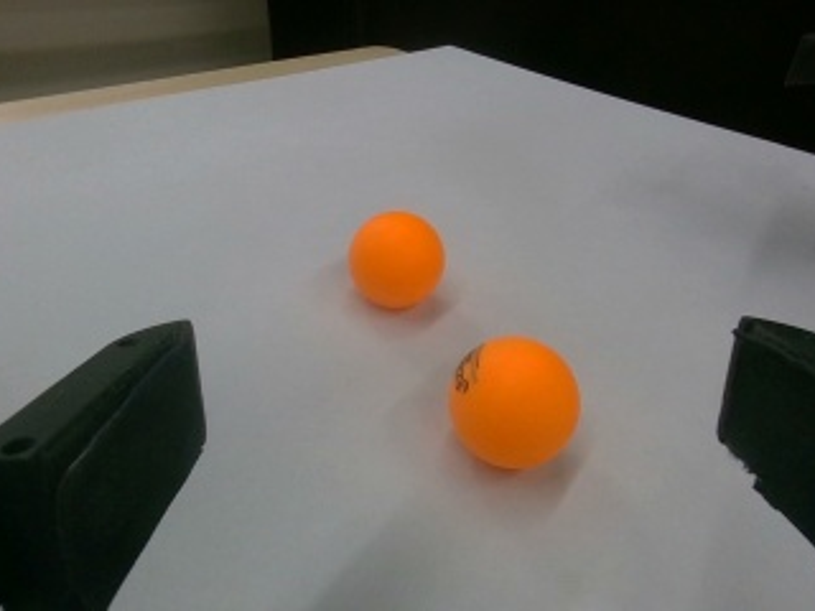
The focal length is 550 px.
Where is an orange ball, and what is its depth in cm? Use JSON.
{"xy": [515, 400], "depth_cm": 15.4}
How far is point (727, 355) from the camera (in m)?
0.235
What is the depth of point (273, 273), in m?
0.247
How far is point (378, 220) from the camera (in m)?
0.222
